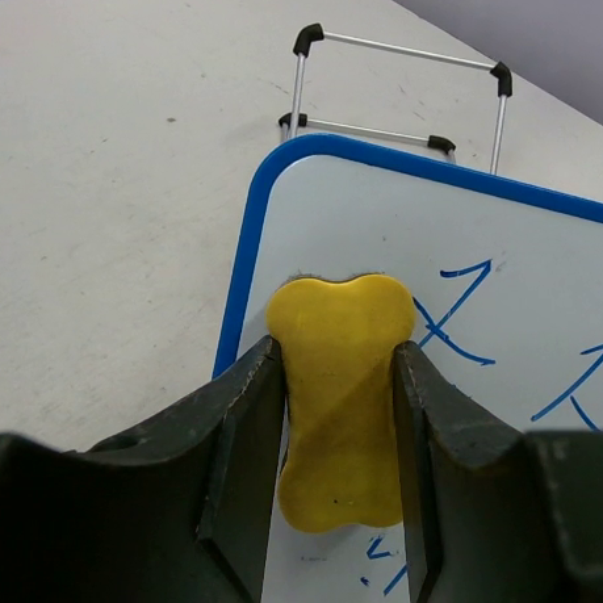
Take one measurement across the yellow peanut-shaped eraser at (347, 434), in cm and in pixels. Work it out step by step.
Physical size: about 7.0 cm
Edges: (339, 283), (352, 524)
Apparent size = sqrt((352 - 339)^2 + (524 - 283)^2) = 241 px
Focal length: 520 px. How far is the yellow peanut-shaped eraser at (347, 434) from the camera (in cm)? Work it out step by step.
Distance from the camera = focal length * physical size / apparent size = 520 * 7.0 / 241 = 15.1 cm
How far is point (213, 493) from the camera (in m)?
0.079
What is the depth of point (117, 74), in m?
0.434
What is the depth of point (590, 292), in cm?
16.1
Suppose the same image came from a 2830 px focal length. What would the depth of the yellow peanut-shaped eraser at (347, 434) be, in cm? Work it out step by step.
Distance from the camera = focal length * physical size / apparent size = 2830 * 7.0 / 241 = 82.2 cm
